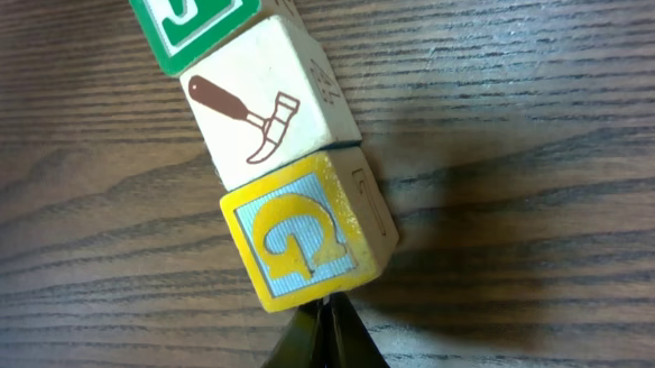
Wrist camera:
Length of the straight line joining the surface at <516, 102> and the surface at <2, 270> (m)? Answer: Roughly 0.212 metres in a straight line.
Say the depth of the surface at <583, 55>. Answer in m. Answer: 0.085 metres or so.
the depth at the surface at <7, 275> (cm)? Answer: Looks like 15.8 centimetres.
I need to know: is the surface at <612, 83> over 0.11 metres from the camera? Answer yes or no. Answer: no
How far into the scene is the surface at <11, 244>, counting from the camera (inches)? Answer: Its depth is about 6.1 inches.
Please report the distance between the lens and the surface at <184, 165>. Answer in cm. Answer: Looks like 12.3 centimetres.
